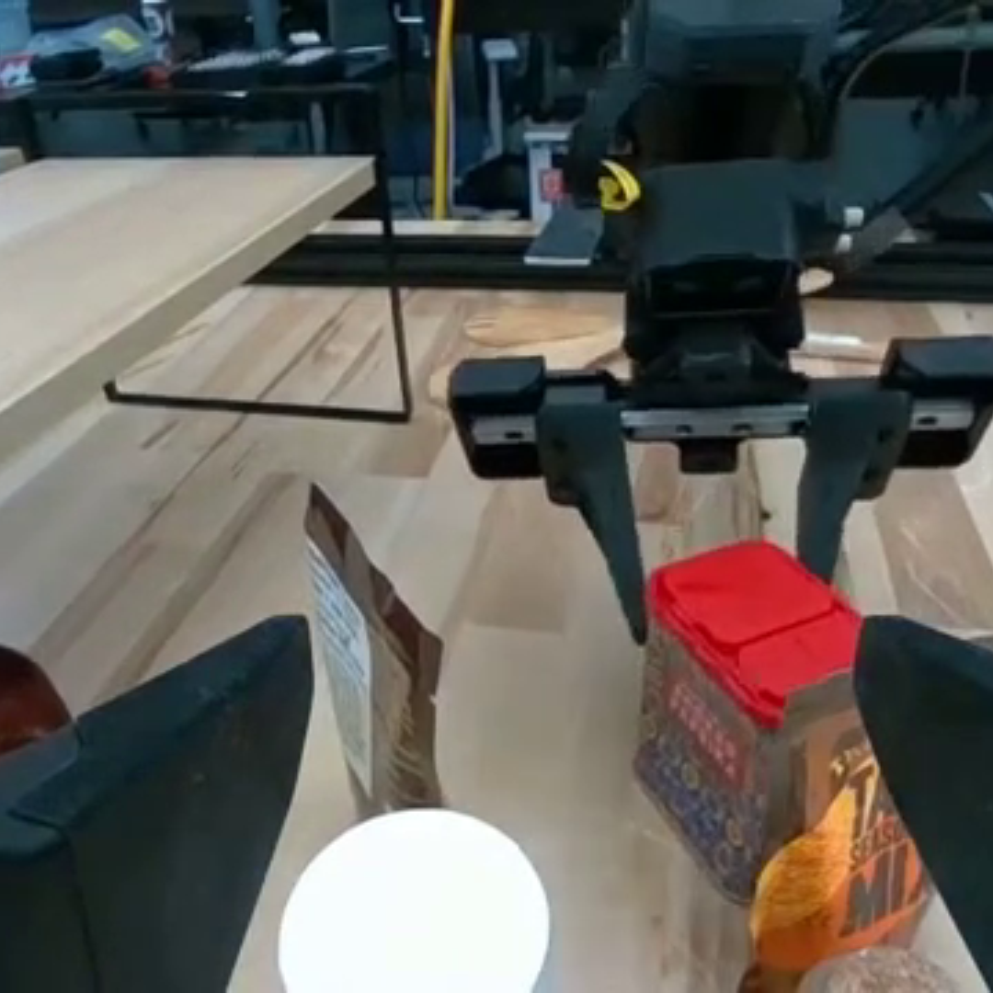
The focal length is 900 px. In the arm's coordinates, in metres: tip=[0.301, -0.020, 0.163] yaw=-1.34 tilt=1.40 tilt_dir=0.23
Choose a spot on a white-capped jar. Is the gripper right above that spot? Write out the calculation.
White-capped jar: pixel (415, 897)
Where the gripper would land: (558, 959)
Gap right in the image ≈ -0.023 m
Gap up in the image ≈ 0.011 m
Image right, in the arm's axes = (cos(yaw), sin(yaw)) = (cos(-1.34), sin(-1.34)) = (0.229, -0.973)
Image up, in the arm's axes = (-sin(yaw), cos(yaw)) = (0.973, 0.229)
Move = gap right · image right + gap up · image up = -0.023 · (0.229, -0.973) + 0.011 · (0.973, 0.229) = (0.005, 0.025) m
New position = tip + move = (0.301, -0.020) + (0.005, 0.025) = (0.306, 0.005) m
Distance to move = √(0.005² + 0.025²) = 0.025 m
Lined up (within 0.02 m)? 0.025 ≥ 0.02, so no
